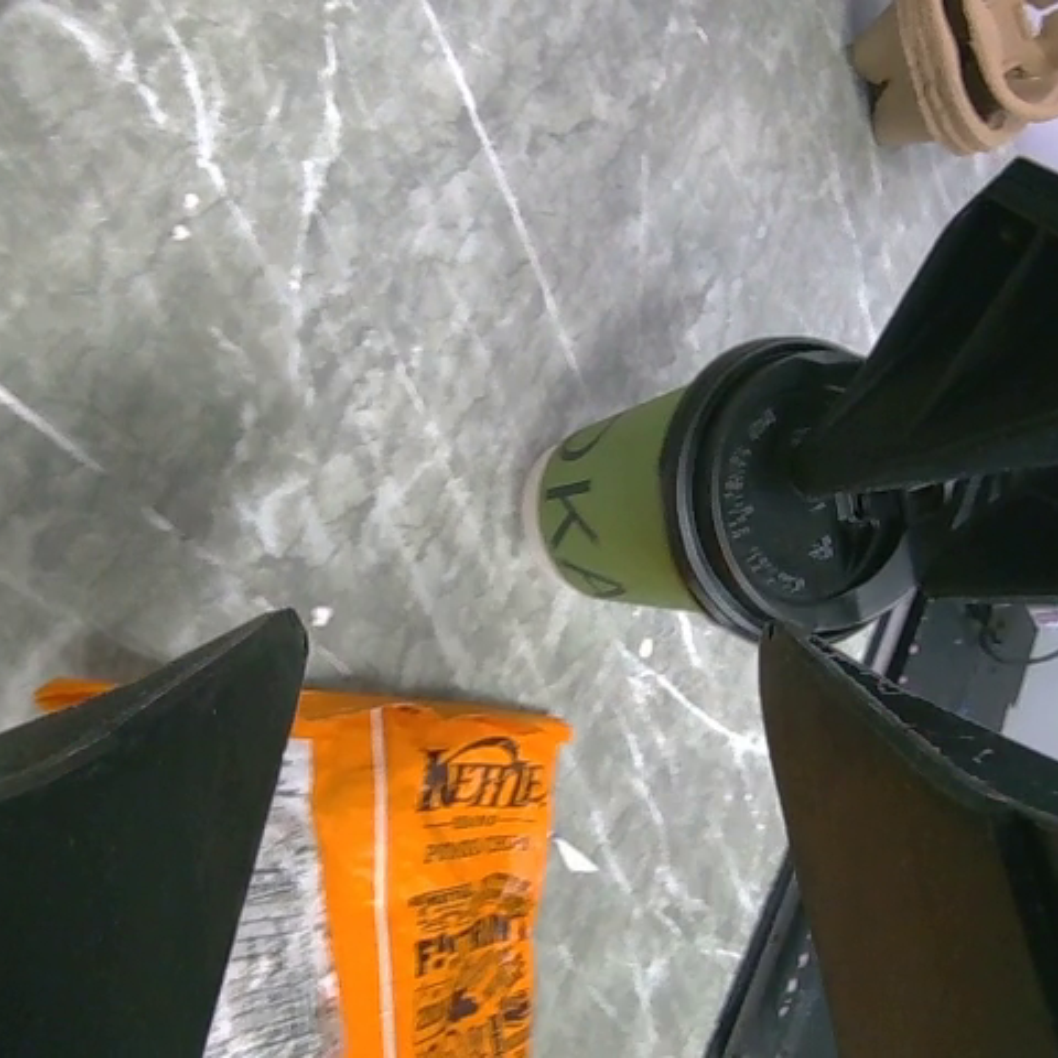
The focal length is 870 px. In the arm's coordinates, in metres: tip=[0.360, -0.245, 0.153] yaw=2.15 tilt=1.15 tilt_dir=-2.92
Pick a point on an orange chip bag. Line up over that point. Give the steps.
Orange chip bag: at (428, 799)
Spot straight below the gripper: (257, 642)
Error right in the picture ≈ 0.052 m
Error up in the picture ≈ -0.048 m
Picture right, in the arm's axes = (cos(yaw), sin(yaw)) = (cos(2.15), sin(2.15)) = (-0.547, 0.837)
Picture up, in the arm's axes = (-sin(yaw), cos(yaw)) = (-0.837, -0.547)
Move = error right * picture right + error up * picture up = 0.052 * (-0.547, 0.837) + (-0.048) * (-0.837, -0.547) = (0.012, 0.070) m
Goal = tip + move = (0.360, -0.245) + (0.012, 0.070) = (0.372, -0.175) m
Length of the move = sqrt(0.012^2 + 0.070^2) = 0.071 m
Lined up before moving (within 0.02 m)? 0.071 >= 0.02, so no
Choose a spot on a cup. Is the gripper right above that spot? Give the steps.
Cup: at (664, 505)
Spot straight below the gripper: (257, 642)
Error right in the picture ≈ 0.075 m
Error up in the picture ≈ 0.037 m
Picture right, in the arm's axes = (cos(yaw), sin(yaw)) = (cos(2.15), sin(2.15)) = (-0.547, 0.837)
Picture up, in the arm's axes = (-sin(yaw), cos(yaw)) = (-0.837, -0.547)
Move = error right * picture right + error up * picture up = 0.075 * (-0.547, 0.837) + 0.037 * (-0.837, -0.547) = (-0.072, 0.043) m
Goal = tip + move = (0.360, -0.245) + (-0.072, 0.043) = (0.288, -0.202) m
Length of the move = sqrt((-0.072)^2 + 0.043^2) = 0.084 m
Lined up (within 0.02 m)? 0.084 >= 0.02, so no
